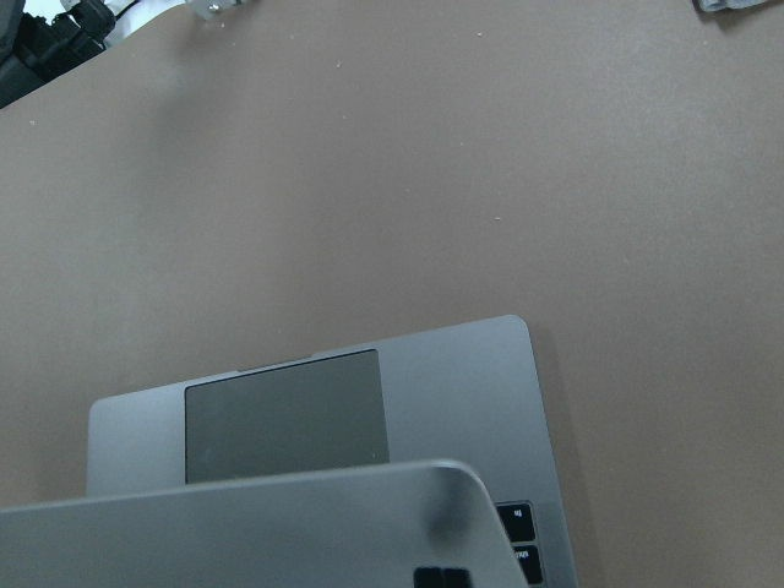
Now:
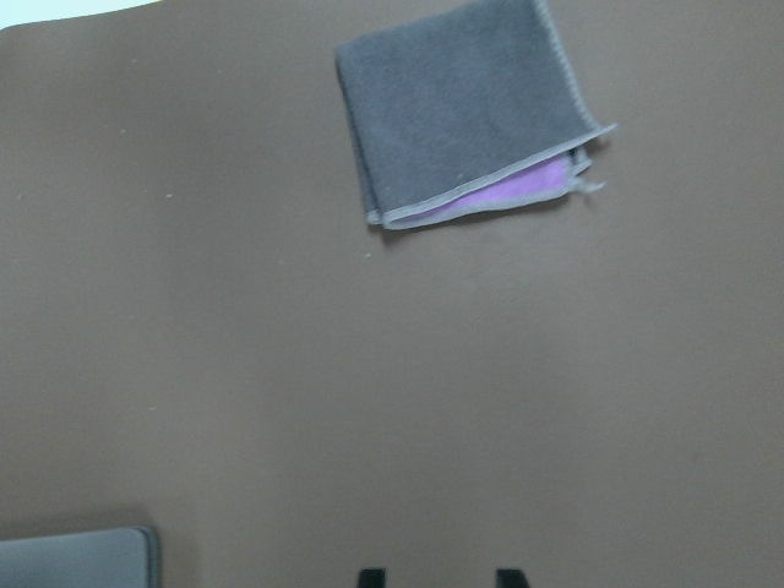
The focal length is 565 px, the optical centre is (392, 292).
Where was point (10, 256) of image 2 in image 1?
[263, 135]
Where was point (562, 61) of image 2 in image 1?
out of view
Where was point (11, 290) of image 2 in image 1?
[265, 162]
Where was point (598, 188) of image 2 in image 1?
out of view
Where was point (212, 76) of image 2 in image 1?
out of view
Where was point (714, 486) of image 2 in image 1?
out of view
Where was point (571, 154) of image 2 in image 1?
out of view
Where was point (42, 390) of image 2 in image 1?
[296, 237]
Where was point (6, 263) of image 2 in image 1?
[260, 141]
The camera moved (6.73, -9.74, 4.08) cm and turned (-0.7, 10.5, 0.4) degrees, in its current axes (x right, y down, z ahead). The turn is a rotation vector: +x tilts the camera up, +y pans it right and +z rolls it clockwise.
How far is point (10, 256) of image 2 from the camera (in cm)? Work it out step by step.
Match in image 1: (263, 135)
Lens distortion: small
Corrected for the turn = (263, 135) rotated by (0.7, -10.5, -0.4) degrees = (146, 119)
Disparity in y = 119 − 256 = -137 px
Pixels from centre = 119 − 292 = -173 px
Depth = (focal length × move down − pixels from centre × move ahead) / disparity = (565 × (-9.74) − (-173) × 4.08) / (-137) = (-5503.1 − (-705.84)) / (-137) = -4797.26 / (-137) = 35.0 cm
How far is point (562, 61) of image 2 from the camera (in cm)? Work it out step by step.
Match in image 1: out of view, so can't triangulate
Estimated depth ≈ 28.8 cm
